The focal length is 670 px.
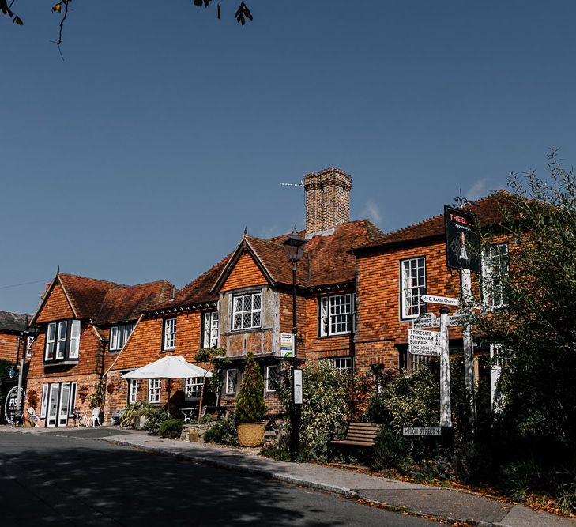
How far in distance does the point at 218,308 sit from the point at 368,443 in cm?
1406

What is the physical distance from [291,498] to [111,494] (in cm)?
298

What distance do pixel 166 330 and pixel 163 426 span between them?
8.57m

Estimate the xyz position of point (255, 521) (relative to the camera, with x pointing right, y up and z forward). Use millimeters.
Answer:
(-437, -3487, 9008)

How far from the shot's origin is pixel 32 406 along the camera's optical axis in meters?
36.5

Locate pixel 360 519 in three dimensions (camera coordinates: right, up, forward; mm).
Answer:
(1038, -3655, 9531)

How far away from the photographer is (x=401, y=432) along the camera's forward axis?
14547mm

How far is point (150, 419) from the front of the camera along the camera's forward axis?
1012 inches

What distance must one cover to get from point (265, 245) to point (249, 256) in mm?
1028

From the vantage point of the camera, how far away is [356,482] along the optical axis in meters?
12.6

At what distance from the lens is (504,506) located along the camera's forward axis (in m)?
10.4

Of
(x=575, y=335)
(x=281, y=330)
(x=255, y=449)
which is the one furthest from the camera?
(x=281, y=330)

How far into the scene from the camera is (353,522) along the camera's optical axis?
9250 millimetres

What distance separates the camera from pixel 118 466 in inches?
577

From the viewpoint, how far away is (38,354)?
37.3m

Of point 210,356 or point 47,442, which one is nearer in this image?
point 47,442

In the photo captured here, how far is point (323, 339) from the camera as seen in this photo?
25.9m

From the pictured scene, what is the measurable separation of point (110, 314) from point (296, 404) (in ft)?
71.7

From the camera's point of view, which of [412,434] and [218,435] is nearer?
[412,434]

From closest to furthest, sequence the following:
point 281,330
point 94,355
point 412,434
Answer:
1. point 412,434
2. point 281,330
3. point 94,355

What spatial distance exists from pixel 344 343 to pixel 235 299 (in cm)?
510

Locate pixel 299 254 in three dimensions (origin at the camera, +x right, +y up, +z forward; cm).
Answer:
(28, 22, 1706)
